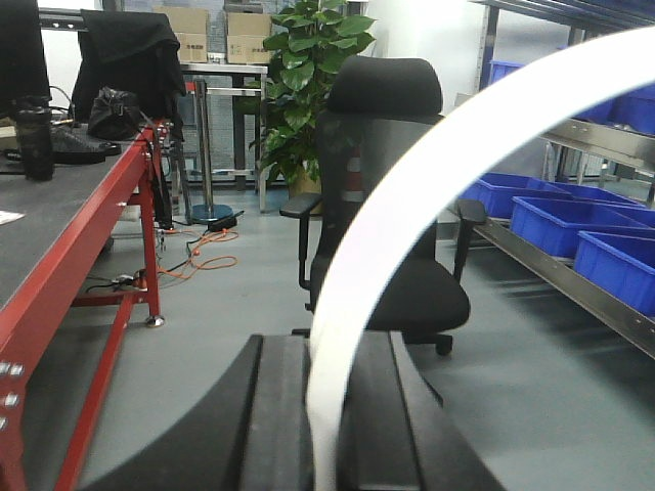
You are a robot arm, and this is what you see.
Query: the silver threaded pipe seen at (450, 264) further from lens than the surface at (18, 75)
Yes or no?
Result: I'd need a view that shows the silver threaded pipe, and this one doesn't.
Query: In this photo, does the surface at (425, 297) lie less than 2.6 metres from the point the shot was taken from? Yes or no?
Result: yes
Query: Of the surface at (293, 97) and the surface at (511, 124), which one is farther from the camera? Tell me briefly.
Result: The surface at (293, 97) lies farther out.
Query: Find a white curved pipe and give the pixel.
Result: (409, 174)
